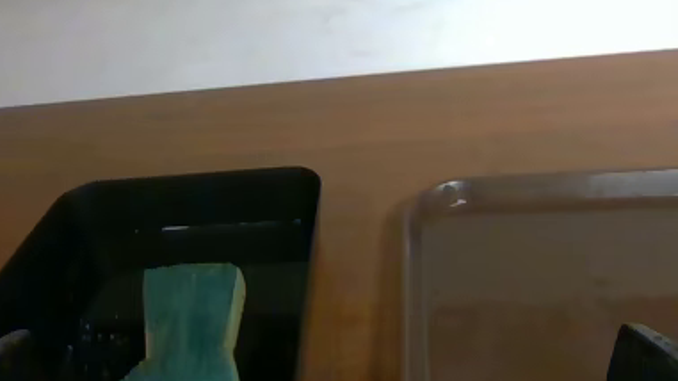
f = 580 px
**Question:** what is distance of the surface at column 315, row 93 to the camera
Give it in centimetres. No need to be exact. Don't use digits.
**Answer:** fifty-nine centimetres

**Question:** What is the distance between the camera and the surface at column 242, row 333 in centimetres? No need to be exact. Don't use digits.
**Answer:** thirty-three centimetres

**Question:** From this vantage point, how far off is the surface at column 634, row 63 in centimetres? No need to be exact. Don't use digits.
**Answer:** fifty-six centimetres

